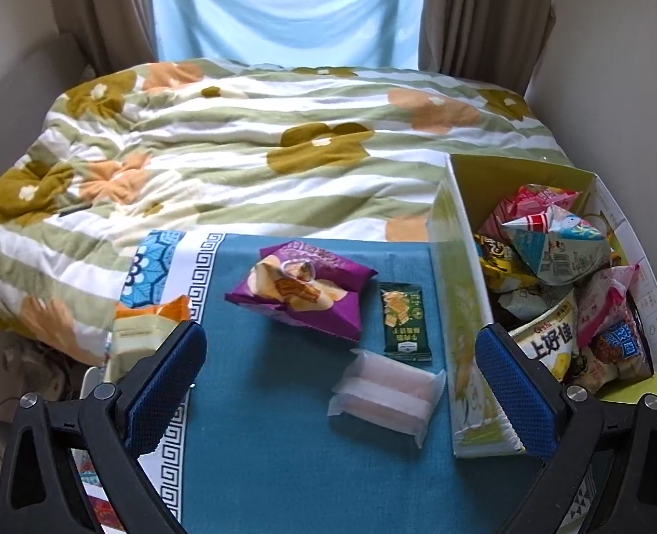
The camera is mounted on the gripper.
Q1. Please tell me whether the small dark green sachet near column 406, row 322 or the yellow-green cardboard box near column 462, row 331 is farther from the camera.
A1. The small dark green sachet is the more distant one.

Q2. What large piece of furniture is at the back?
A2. a bed

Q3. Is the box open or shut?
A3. open

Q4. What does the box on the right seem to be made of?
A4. cardboard

